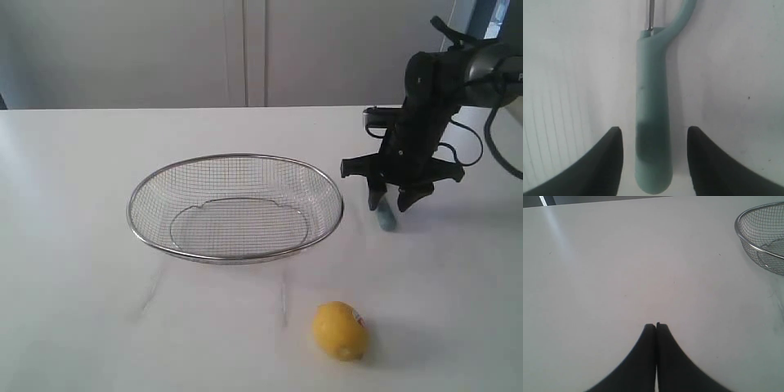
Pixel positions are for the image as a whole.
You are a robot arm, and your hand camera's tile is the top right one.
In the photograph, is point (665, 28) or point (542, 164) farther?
point (542, 164)

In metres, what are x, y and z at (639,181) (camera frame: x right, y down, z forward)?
(-0.009, 0.054, 0.139)

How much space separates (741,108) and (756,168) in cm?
4.5

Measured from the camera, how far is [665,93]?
12.7 cm

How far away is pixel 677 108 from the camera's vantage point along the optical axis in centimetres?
13.6

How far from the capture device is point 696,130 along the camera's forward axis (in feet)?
0.36

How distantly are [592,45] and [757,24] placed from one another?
0.10m

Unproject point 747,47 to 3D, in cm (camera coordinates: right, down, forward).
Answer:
(5.6, -3.1, 12.5)

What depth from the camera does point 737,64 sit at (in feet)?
0.42

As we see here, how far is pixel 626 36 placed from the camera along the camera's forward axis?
125 mm

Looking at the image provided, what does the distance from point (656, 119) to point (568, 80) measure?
62mm

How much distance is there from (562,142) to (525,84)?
46 mm

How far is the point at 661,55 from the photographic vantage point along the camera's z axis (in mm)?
121

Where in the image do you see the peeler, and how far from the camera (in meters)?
(652,101), 0.123 meters

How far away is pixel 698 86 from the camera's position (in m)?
0.13

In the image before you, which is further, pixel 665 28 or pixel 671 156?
pixel 671 156

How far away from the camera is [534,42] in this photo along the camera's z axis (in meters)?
0.13
